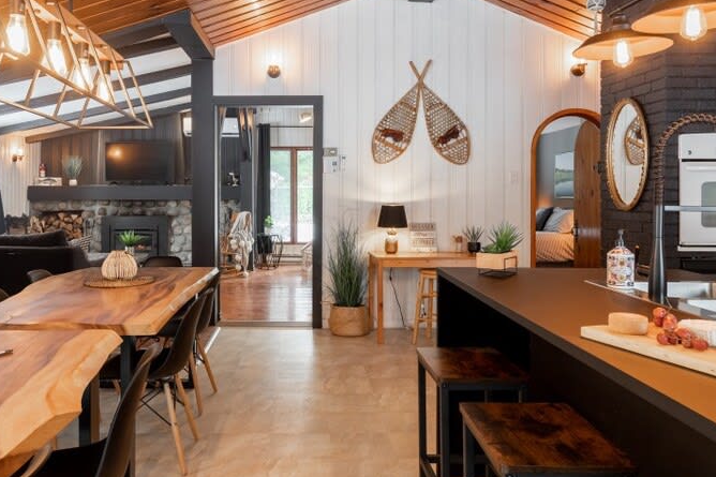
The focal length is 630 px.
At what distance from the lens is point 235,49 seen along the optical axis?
19.1ft

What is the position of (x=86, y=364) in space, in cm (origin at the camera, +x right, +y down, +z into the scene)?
(-76, 35, 171)

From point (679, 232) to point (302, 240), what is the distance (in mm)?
8527

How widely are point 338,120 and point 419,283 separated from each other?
1.69m

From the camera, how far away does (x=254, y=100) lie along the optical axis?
19.0ft

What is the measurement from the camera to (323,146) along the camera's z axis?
232 inches

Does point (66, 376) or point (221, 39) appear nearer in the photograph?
point (66, 376)

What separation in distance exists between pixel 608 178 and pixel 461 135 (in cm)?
147

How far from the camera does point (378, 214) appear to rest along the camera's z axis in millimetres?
5942

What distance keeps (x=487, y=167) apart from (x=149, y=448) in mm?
4069

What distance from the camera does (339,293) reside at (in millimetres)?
5757

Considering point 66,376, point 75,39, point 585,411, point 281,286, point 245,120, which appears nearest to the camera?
point 66,376

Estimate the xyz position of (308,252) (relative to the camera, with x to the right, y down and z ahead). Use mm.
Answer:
(-880, 222, 10752)

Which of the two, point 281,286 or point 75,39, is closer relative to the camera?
point 75,39

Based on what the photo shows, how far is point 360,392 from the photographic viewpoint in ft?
13.3

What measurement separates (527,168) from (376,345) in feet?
7.26

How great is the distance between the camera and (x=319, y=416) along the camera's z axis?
142 inches

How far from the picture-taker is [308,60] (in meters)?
5.88

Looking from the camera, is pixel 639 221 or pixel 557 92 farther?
pixel 557 92

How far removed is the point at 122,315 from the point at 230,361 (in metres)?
2.45

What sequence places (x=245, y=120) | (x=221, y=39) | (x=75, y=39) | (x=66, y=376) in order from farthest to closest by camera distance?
1. (x=245, y=120)
2. (x=221, y=39)
3. (x=75, y=39)
4. (x=66, y=376)

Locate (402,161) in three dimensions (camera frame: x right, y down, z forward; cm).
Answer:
(41, -74, 600)

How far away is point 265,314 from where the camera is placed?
6.40 m
